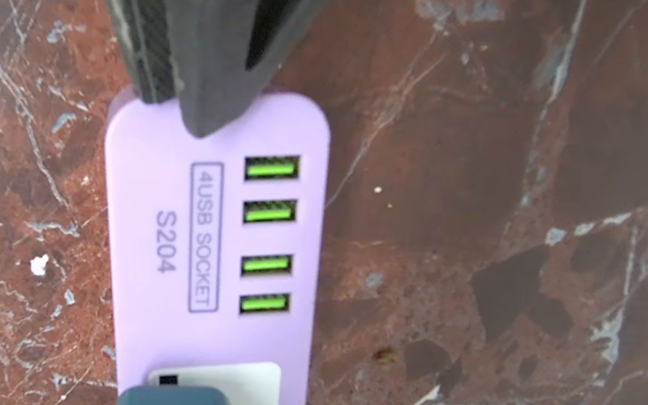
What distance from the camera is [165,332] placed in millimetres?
106

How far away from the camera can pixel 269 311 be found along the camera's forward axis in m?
0.116

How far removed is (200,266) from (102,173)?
4.2 cm

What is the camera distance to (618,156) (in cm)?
18.3

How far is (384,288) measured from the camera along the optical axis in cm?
16.7

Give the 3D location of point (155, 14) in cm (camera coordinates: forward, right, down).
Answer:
(7.4, -2.6, -2.8)

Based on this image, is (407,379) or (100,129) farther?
(407,379)

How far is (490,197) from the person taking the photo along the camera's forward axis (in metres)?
0.171

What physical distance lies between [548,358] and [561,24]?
4.06 inches

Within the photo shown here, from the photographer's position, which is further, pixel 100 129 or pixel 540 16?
pixel 540 16

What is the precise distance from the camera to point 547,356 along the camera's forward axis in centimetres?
19.9

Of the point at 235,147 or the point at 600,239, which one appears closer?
the point at 235,147

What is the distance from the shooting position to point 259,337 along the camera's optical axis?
4.56 inches

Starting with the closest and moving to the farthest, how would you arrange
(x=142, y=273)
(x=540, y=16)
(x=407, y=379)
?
1. (x=142, y=273)
2. (x=540, y=16)
3. (x=407, y=379)

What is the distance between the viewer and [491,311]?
0.605 ft

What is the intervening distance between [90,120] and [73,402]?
84 millimetres

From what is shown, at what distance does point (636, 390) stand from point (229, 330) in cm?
17.1

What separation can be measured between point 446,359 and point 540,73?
0.286 ft

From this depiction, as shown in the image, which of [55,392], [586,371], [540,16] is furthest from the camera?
[586,371]

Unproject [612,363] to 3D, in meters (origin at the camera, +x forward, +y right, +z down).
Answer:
(0.210, 0.095, 0.054)

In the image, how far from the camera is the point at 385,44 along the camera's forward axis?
145 millimetres

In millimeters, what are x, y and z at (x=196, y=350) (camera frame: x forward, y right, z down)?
(110, -30, 32)

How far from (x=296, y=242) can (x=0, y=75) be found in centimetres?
8.3
